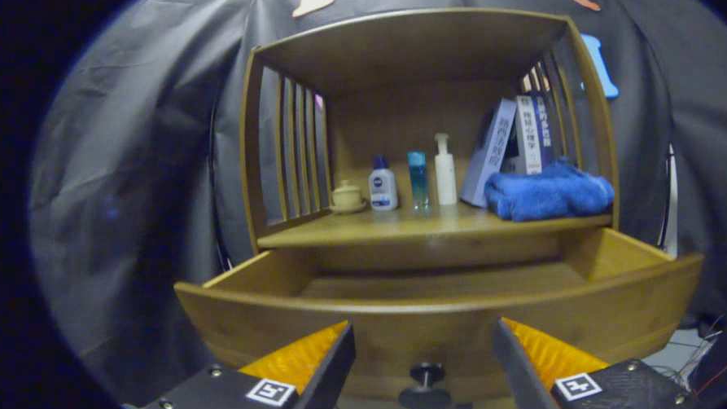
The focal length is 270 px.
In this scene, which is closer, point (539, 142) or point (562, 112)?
point (562, 112)

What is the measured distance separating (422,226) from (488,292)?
0.15 m

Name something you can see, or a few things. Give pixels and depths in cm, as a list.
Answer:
- drawer (435,318): 15.2 cm
- small pot (347,197): 60.7 cm
- dark knob (427,376): 15.3 cm
- countertop (419,227): 35.7 cm
- blue towel (547,193): 27.2 cm

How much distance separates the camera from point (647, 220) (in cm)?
52.3

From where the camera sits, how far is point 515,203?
29.1 cm

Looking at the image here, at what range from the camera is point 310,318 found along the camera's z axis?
18.0 centimetres

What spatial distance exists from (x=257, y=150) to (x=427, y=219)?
0.31m

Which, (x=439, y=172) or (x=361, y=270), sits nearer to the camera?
(x=361, y=270)

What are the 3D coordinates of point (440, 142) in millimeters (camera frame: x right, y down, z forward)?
(168, -165, 575)

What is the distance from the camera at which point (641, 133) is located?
47.8cm

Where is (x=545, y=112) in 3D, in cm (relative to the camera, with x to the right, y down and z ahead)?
(34.6, -22.4, 41.1)

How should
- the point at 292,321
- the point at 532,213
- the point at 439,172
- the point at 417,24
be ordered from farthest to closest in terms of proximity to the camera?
the point at 439,172 > the point at 417,24 > the point at 532,213 > the point at 292,321

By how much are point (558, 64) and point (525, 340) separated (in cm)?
52.0

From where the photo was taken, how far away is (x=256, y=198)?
0.41 metres

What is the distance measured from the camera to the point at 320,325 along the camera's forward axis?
179 millimetres

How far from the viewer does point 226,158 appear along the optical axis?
0.73 m

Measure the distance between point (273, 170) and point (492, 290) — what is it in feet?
2.24

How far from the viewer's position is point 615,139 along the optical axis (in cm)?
51.9
